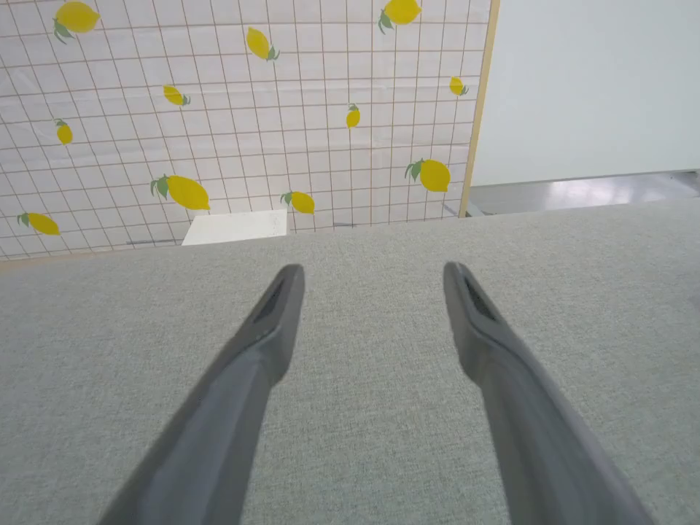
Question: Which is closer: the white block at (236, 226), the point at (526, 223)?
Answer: The point at (526, 223).

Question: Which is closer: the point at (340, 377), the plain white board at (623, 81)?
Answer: The point at (340, 377).

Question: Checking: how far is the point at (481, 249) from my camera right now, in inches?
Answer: Roughly 13.1 in.

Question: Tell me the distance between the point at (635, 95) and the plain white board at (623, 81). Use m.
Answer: Roughly 0.075 m.

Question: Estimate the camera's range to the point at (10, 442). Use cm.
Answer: Roughly 19.5 cm.

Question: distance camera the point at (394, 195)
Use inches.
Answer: Roughly 35.1 in.

